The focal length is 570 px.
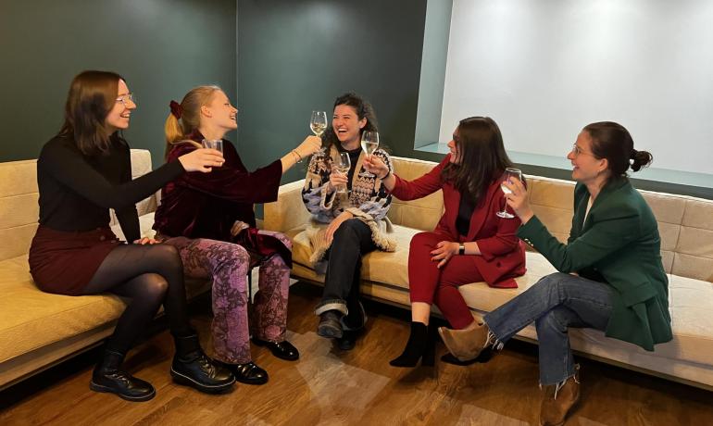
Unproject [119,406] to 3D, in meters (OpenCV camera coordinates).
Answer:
(-0.92, 0.75, 2.23)

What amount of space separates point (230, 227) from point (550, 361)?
1.55 meters

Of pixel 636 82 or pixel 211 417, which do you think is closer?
pixel 211 417

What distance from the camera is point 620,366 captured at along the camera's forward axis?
2.49 meters

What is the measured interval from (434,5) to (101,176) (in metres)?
2.62

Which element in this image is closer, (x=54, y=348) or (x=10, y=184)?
(x=54, y=348)

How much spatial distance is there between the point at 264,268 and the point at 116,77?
105 cm

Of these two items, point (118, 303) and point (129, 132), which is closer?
point (118, 303)

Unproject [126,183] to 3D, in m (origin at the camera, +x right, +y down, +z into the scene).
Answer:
(-0.87, -0.11, 2.16)

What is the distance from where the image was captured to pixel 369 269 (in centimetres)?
289

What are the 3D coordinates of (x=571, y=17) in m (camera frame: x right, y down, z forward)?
(1.42, -1.29, 3.79)

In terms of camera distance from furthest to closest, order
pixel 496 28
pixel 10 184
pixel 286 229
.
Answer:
pixel 496 28 > pixel 286 229 > pixel 10 184

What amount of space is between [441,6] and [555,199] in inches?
66.6

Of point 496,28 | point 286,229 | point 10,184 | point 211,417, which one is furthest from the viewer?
point 496,28

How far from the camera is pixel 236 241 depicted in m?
2.73

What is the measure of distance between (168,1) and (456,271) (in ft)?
9.18

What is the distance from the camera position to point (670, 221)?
9.64 ft

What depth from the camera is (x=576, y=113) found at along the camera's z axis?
388 cm

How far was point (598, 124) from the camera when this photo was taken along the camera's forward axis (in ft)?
7.38

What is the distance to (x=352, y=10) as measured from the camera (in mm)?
4062

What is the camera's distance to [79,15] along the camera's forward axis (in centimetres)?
335

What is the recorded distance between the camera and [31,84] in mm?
3184

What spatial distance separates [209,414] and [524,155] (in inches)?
110
